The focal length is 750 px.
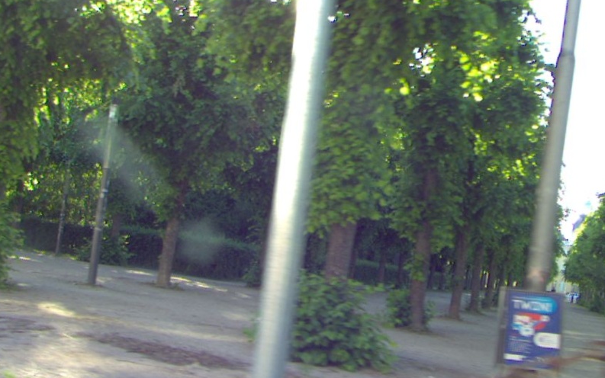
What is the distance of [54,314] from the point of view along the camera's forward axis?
1023 centimetres

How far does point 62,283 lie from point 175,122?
470 cm

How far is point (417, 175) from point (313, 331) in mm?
7718

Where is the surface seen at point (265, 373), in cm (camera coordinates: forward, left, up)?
(791, 40, -190)

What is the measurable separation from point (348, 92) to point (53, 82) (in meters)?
6.16

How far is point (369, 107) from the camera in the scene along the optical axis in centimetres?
1000

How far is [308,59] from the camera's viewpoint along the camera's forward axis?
372 centimetres

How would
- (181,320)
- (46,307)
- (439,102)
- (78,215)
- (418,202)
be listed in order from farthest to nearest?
(78,215)
(418,202)
(439,102)
(181,320)
(46,307)

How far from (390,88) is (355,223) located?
1736 mm

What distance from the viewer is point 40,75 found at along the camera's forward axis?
13.6m

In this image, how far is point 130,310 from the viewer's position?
484 inches

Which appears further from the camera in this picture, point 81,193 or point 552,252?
point 81,193

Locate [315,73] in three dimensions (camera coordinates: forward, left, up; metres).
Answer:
(3.75, -0.06, 0.54)

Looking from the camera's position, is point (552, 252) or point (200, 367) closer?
point (200, 367)

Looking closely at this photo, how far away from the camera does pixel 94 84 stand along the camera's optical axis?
1365 centimetres

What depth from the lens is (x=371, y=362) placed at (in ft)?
31.8

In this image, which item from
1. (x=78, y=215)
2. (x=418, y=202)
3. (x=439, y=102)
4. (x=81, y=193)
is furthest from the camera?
(x=78, y=215)

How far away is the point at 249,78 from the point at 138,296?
18.4ft

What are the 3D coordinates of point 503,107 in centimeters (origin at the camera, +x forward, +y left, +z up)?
(1501, -393, 153)

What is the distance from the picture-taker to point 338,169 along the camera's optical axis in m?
9.76

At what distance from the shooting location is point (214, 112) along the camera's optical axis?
17.6 m

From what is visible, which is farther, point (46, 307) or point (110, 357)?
point (46, 307)

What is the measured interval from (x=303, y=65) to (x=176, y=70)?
49.6ft
